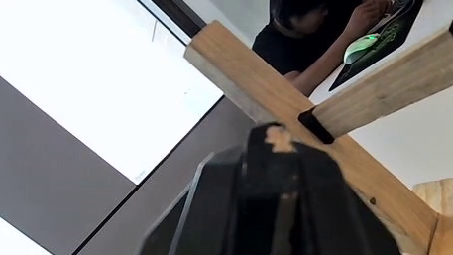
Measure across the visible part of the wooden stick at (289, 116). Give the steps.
Actual size: about 20.9 cm
Edge pixels: (196, 35), (430, 240)
Size in the image = sqrt((430 - 196)^2 + (240 - 35)^2) = 311 px
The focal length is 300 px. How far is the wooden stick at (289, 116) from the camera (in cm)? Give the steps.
Depth = focal length * actual size / size in the image = 300 * 20.9 / 311 = 20.2 cm
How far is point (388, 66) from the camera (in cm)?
15.3
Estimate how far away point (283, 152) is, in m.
0.080
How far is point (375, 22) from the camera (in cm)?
92.1
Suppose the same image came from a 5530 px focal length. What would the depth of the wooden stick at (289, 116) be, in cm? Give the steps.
Depth = focal length * actual size / size in the image = 5530 * 20.9 / 311 = 371.6 cm
